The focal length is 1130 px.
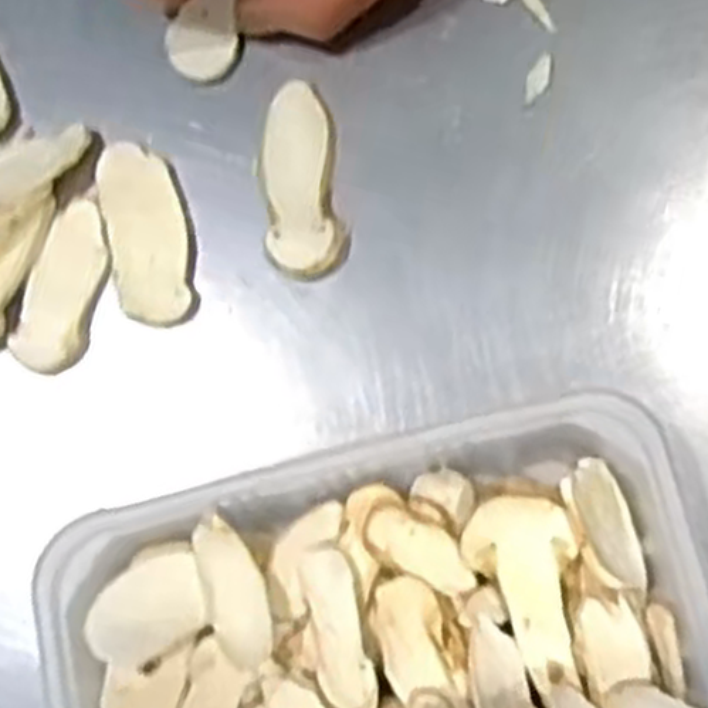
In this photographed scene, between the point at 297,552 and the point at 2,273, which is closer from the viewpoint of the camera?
the point at 297,552

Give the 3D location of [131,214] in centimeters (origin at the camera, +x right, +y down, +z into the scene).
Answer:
(-6.2, -3.9, 32.8)

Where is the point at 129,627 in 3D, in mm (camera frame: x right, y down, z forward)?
(-55, 68, 289)

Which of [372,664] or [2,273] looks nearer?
[372,664]

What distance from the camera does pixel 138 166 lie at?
1.082 feet

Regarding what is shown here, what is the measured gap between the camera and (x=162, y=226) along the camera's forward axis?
0.325 meters

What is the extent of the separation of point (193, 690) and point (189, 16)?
192mm

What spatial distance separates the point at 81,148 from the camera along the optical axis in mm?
331

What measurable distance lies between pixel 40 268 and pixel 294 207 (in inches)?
2.90

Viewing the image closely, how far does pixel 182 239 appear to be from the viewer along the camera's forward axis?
32.4cm

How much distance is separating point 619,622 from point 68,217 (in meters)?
0.188

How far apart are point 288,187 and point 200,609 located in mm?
118

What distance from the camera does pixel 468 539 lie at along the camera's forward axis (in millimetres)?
282

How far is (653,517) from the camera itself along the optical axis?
0.937ft

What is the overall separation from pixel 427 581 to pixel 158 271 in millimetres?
115

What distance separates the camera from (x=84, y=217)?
33.1cm

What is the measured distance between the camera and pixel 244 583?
0.947 feet

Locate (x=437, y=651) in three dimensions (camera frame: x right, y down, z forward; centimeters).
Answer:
(2.1, 7.4, 28.2)

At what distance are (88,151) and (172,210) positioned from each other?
3.1cm

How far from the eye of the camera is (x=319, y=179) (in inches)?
12.75
